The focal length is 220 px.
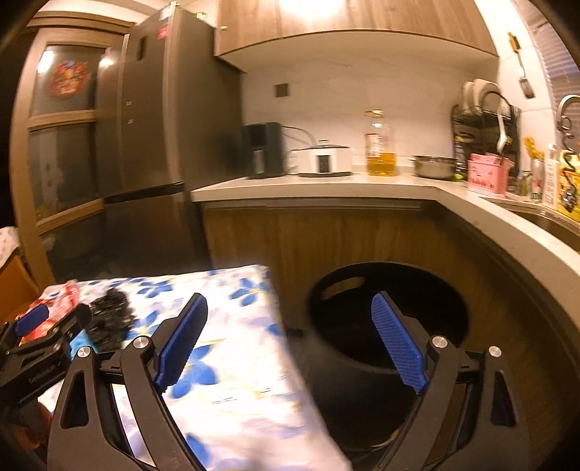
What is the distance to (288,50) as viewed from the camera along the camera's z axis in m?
0.893

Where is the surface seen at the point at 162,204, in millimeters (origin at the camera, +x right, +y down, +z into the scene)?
(-538, -144, 836)

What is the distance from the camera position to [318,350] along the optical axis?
0.674 feet

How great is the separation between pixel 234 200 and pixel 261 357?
2.312ft

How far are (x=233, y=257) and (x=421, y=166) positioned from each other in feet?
3.308

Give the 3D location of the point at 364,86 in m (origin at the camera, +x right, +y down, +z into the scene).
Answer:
(0.434, -0.880, 1.025)

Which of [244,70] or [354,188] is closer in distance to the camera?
[354,188]

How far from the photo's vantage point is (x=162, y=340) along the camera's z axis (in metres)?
0.072

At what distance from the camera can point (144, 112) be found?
703mm

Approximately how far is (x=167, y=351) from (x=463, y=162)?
135.2 centimetres

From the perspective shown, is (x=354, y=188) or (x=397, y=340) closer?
(x=397, y=340)

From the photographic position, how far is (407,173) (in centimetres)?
109.9

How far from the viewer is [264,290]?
1.491 feet

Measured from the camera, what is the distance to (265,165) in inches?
42.73

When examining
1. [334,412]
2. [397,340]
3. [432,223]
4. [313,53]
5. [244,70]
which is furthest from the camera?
[244,70]

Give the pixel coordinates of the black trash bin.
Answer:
(363, 362)

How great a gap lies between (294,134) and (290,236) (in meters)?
0.713

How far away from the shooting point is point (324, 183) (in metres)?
0.758
